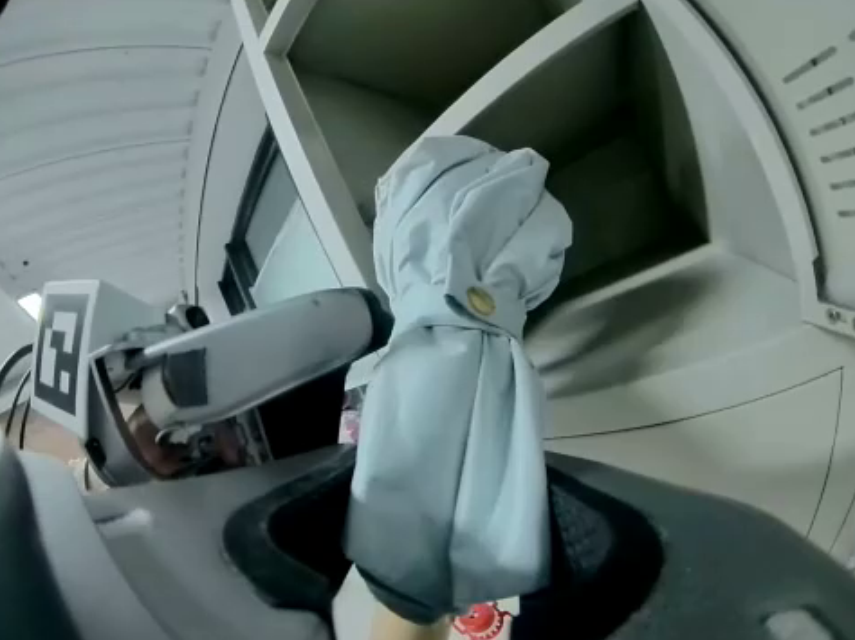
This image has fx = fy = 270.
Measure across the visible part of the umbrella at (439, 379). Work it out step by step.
True size ≈ 5.5 cm
Edge pixels: (373, 375), (541, 386)
Size in pixels = sqrt((541 - 373)^2 + (386 - 375)^2) = 168 px
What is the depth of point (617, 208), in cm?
40.6
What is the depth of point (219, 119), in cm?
117.7
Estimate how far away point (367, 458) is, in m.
0.073
